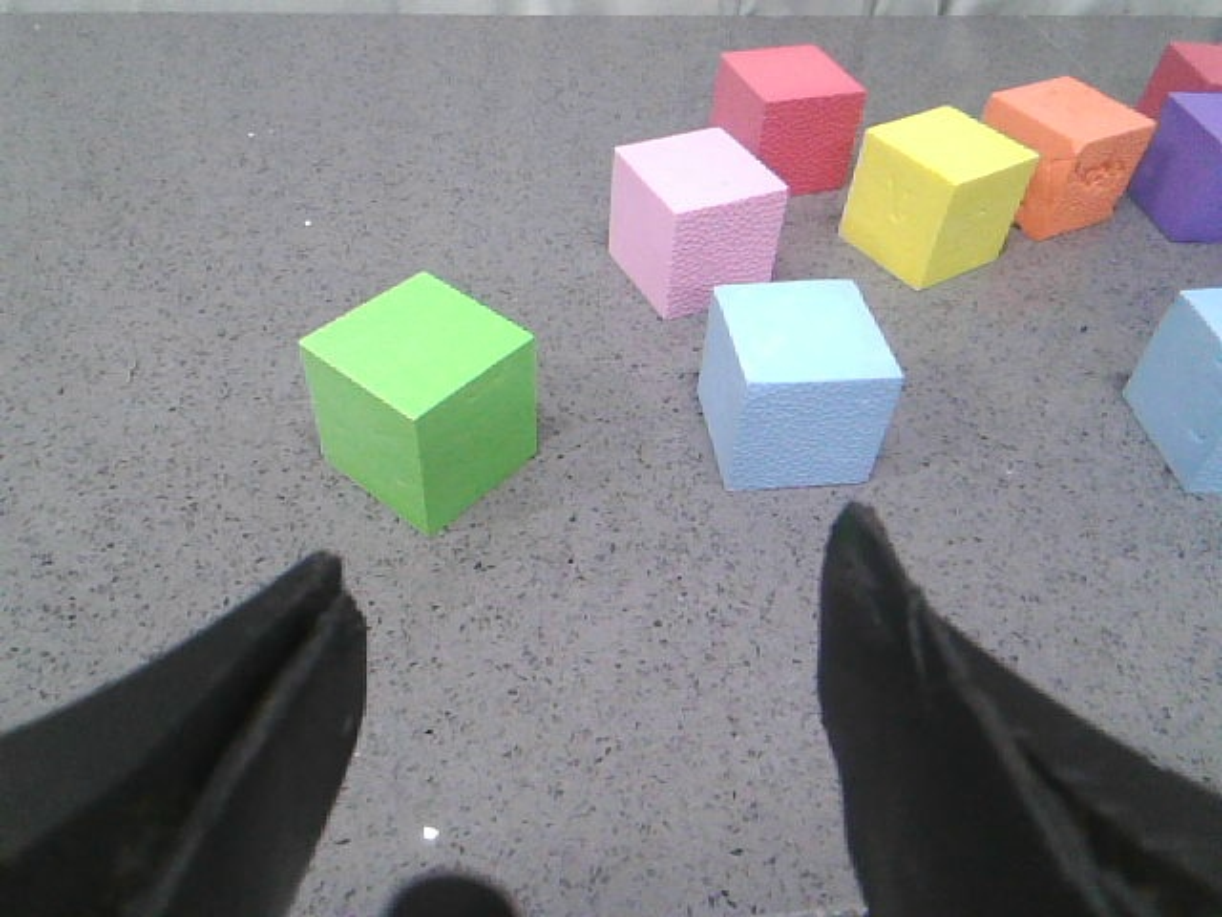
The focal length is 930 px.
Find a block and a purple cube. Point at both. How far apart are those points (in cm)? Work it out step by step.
Block: pixel (422, 377), depth ≈ 32.1 cm
Purple cube: pixel (1177, 180), depth ≈ 51.6 cm
Offset across the image ≈ 39.1 cm
Depth offset = 51.6 − 32.1 = 19.5 cm
Distance = √(offset across the image² + depth offset²) = √(39.1² + 19.5²) = 43.7 cm
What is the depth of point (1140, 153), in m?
0.507
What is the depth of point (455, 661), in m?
0.312
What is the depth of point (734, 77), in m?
0.518
